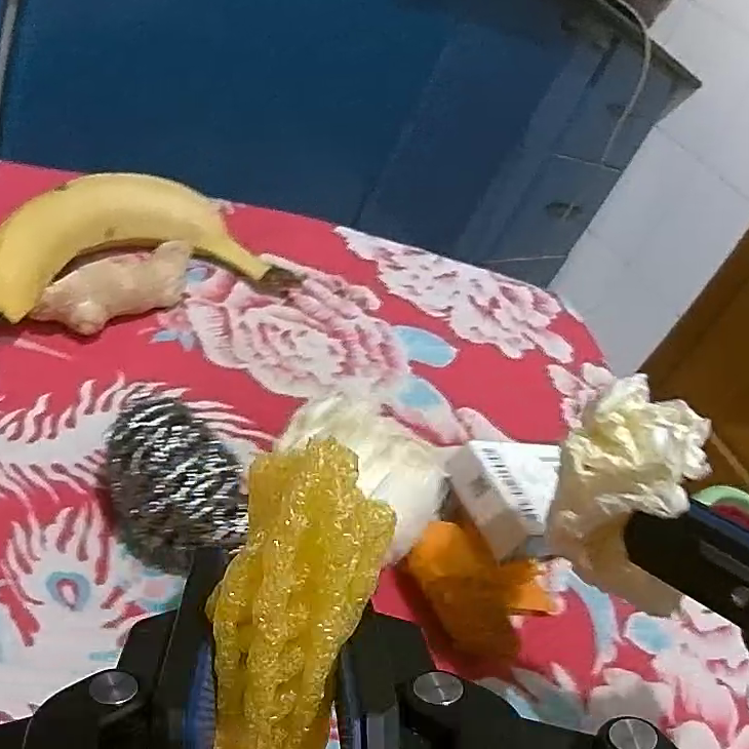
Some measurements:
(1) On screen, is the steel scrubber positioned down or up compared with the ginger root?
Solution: down
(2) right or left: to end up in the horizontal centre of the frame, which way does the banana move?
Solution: right
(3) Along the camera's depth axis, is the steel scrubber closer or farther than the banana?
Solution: closer
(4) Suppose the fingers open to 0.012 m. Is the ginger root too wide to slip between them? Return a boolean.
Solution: true
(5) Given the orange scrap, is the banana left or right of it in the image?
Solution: left
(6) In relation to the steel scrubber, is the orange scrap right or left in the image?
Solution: right
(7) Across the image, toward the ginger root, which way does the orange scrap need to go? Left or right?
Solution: left
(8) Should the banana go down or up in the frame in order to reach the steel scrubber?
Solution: down
